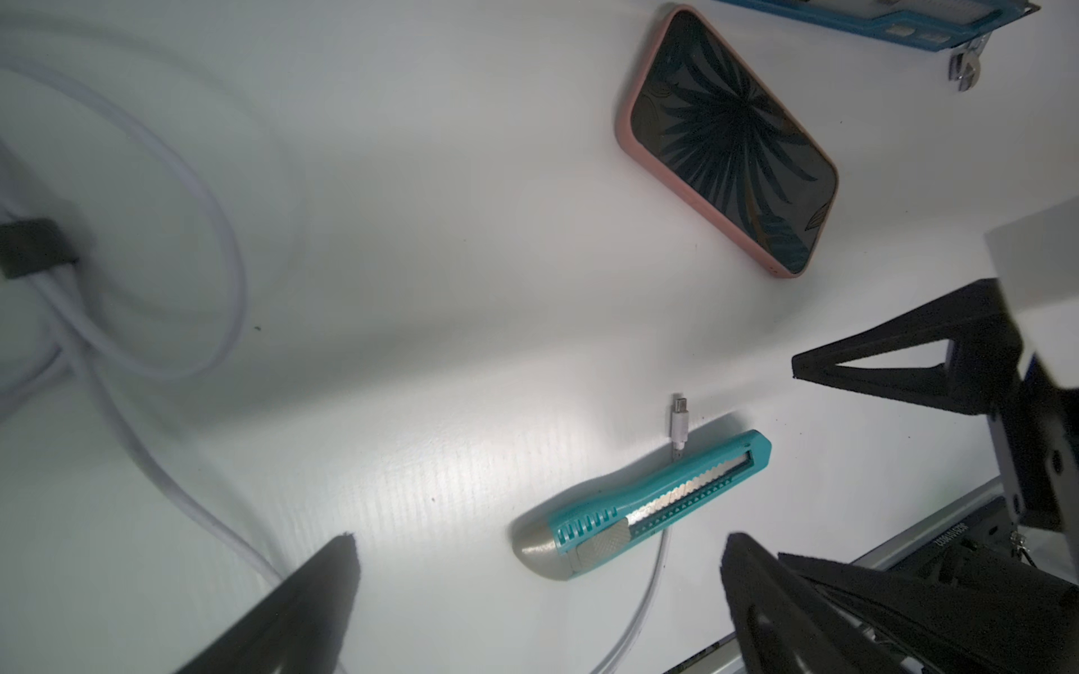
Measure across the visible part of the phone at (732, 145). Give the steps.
True size ≈ 7.9 cm
Endpoints: (686, 201), (774, 96)
Size in pixels = √((774 - 686)² + (201 - 96)²) = 137 px
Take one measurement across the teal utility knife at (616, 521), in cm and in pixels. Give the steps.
True size ≈ 15.5 cm
Endpoints: (524, 563), (769, 453)
Size in pixels = √((769 - 524)² + (563 - 453)²) = 269 px
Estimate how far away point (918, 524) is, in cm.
31.8
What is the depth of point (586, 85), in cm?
18.3
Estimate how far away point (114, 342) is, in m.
0.131
